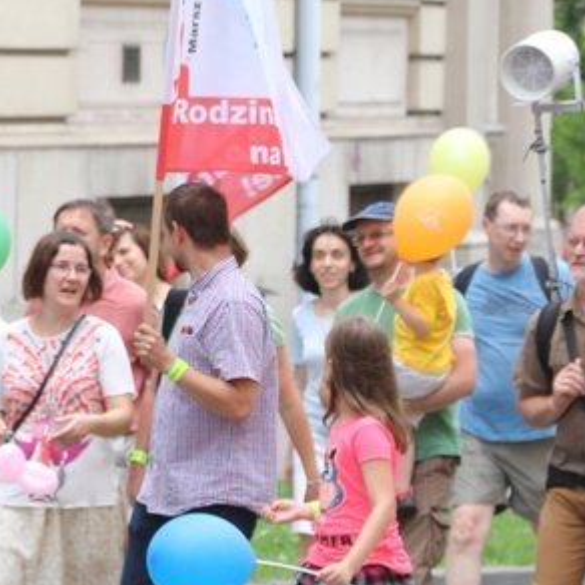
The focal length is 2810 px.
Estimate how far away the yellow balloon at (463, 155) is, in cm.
1208.6
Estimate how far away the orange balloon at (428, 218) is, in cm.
987.5
